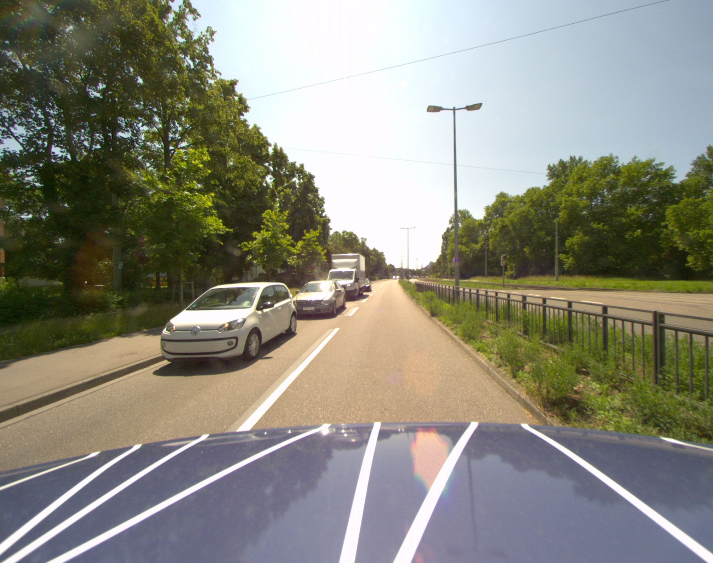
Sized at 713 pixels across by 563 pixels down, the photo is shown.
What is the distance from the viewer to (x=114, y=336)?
7918 millimetres

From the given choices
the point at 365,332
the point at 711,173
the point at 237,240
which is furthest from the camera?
the point at 711,173

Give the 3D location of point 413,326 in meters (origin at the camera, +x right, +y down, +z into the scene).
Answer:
(1.86, 1.46, 9.09)

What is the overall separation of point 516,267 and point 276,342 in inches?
2633

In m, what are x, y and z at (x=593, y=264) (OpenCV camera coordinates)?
(42.98, -3.06, 48.70)

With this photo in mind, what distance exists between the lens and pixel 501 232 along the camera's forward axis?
65.5 meters

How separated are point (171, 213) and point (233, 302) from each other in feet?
20.0

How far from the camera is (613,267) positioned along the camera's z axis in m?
47.0

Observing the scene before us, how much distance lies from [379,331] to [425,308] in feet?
14.1

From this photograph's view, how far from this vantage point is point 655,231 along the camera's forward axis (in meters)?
41.0

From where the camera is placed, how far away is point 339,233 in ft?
220

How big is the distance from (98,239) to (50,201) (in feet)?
5.81

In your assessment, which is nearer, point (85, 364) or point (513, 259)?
point (85, 364)

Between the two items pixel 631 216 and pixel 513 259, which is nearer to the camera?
pixel 631 216

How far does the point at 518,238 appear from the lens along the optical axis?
63.3 m

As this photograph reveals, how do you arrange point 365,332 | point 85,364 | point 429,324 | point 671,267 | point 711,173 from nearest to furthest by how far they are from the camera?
point 85,364 < point 365,332 < point 429,324 < point 671,267 < point 711,173

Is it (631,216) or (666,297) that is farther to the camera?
(631,216)

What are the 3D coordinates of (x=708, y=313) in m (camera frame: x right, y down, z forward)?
(13.94, 1.27, 10.30)

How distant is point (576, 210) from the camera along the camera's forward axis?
170ft

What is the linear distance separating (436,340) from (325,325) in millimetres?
4293

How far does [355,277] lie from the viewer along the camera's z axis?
1978 centimetres

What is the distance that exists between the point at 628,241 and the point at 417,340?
5975 cm

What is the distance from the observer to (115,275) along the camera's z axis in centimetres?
1549
